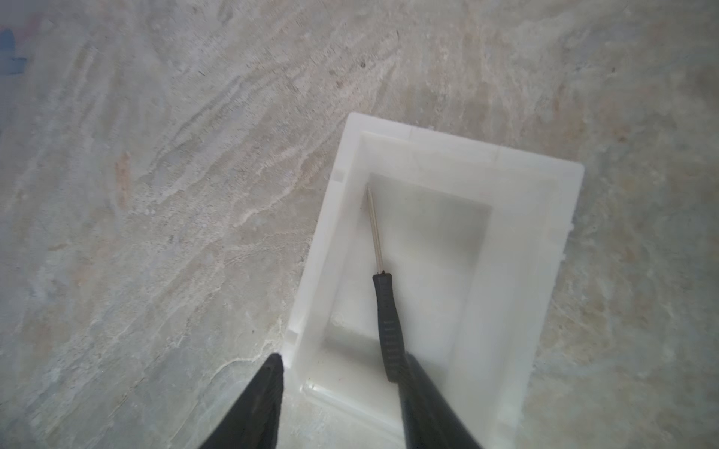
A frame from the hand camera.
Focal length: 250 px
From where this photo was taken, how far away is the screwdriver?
0.188 m
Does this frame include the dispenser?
nope
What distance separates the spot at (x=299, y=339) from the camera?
0.145 m
